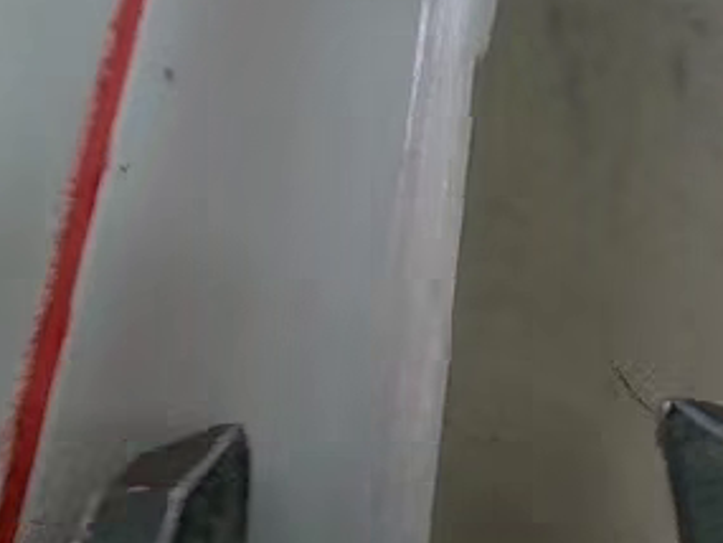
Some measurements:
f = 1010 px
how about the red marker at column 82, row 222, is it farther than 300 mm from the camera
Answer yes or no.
no
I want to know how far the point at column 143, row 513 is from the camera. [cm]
roughly 7.9 cm
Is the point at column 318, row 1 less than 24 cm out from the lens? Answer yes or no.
yes
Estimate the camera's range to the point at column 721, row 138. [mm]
roughly 140 mm
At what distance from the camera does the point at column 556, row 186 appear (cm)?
roughly 13.0 cm
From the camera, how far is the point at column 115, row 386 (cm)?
roughly 10.7 cm
